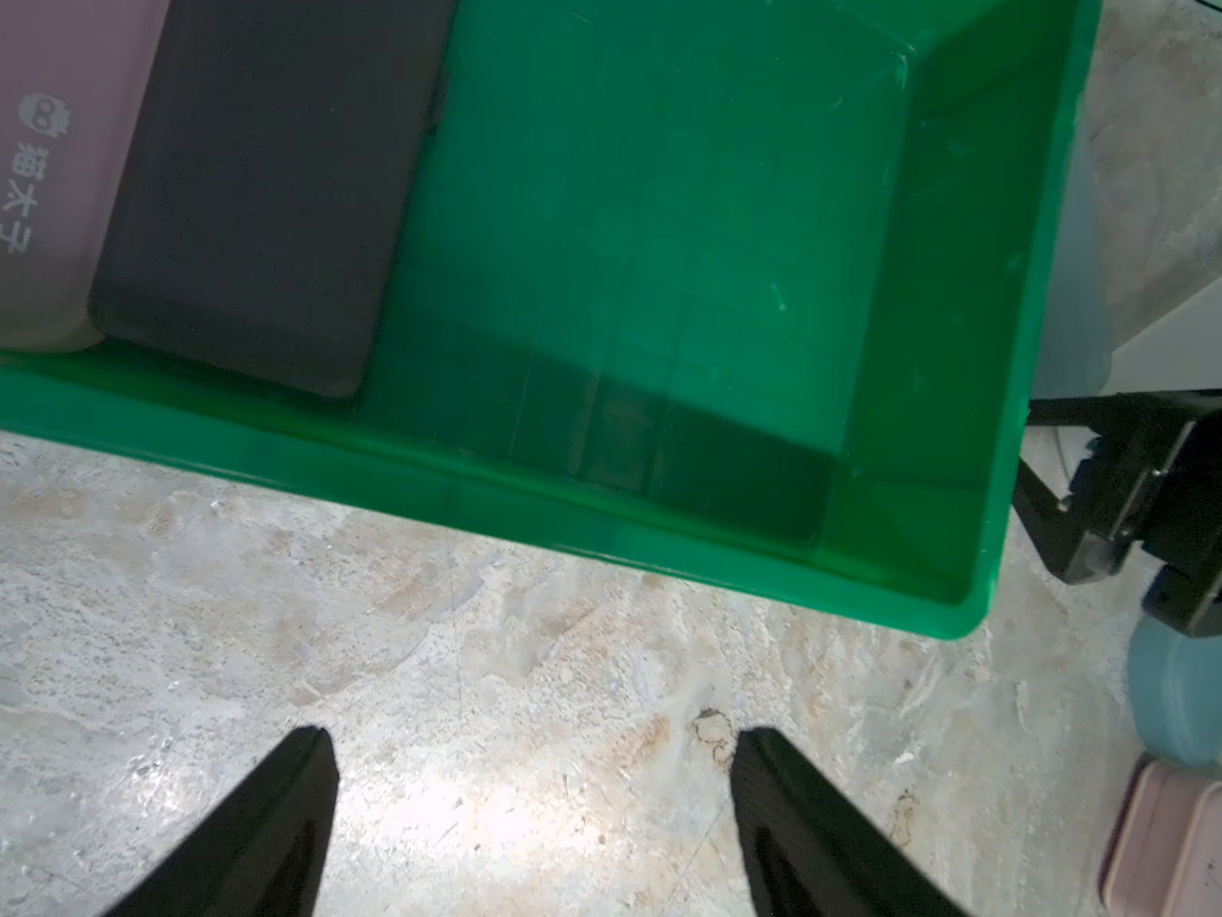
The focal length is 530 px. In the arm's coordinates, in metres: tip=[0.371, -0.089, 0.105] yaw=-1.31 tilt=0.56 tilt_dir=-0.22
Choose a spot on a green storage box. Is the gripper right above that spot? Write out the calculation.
Green storage box: at (707, 339)
Spot straight below the gripper: (463, 608)
Gap right in the image ≈ 0.096 m
Gap up in the image ≈ 0.095 m
Image right, in the arm's axes = (cos(yaw), sin(yaw)) = (cos(-1.31), sin(-1.31)) = (0.258, -0.966)
Image up, in the arm's axes = (-sin(yaw), cos(yaw)) = (0.966, 0.258)
Move = gap right × image right + gap up × image up = 0.096 × (0.258, -0.966) + 0.095 × (0.966, 0.258) = (0.117, -0.068) m
Goal = tip + move = (0.371, -0.089) + (0.117, -0.068) = (0.488, -0.157) m
Length of the move = √(0.117² + (-0.068)²) = 0.135 m
Lined up (within 0.02 m)? 0.135 ≥ 0.02, so no
